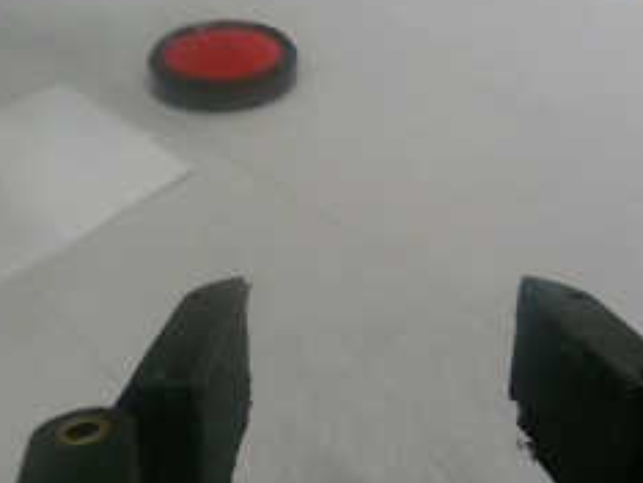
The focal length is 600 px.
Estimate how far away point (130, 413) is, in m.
0.071
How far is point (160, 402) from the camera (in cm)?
7.1
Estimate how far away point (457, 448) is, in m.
0.152
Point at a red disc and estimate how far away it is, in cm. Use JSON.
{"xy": [226, 50], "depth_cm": 28.0}
